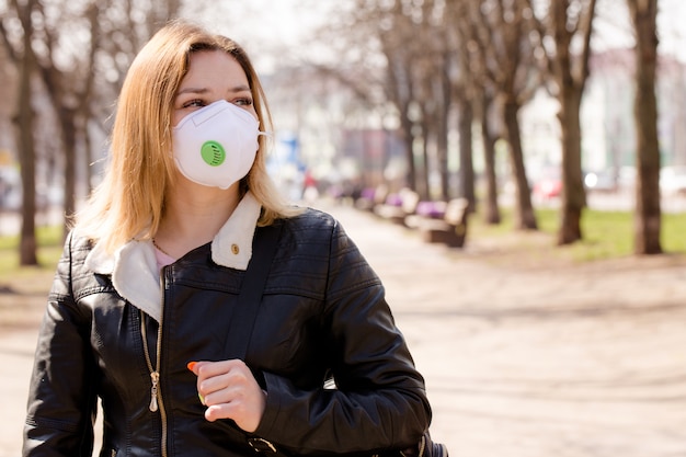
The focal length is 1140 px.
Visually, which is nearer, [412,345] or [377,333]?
[377,333]

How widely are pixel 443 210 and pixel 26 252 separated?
10687mm

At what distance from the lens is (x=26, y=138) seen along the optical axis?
18.7 m

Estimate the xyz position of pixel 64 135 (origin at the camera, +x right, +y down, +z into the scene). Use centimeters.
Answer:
(-589, -197, 2406)

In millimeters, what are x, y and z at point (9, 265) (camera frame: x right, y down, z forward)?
(-6319, 706, 21578)

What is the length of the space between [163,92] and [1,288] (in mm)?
14205

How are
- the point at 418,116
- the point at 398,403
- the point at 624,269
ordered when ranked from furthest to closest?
the point at 418,116
the point at 624,269
the point at 398,403

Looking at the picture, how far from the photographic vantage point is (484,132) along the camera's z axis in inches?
1172

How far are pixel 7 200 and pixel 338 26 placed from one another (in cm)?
3685

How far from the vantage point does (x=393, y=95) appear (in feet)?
139

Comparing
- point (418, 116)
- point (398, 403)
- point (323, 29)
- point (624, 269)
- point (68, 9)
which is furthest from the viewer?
point (418, 116)

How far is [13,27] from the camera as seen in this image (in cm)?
2359

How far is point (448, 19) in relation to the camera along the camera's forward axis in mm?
27703

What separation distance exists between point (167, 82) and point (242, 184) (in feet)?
1.03

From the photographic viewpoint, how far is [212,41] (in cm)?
252

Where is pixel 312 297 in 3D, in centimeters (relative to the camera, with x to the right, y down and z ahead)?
(-6, 14, 236)

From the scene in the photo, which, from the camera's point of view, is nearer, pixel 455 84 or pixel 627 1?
pixel 627 1

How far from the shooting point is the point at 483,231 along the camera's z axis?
2753 centimetres

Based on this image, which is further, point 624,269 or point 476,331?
point 624,269

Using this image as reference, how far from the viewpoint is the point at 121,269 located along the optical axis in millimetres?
2432

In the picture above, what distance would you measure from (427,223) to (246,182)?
22228 mm

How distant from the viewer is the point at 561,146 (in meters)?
20.0

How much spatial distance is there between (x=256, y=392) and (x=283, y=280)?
0.88 ft
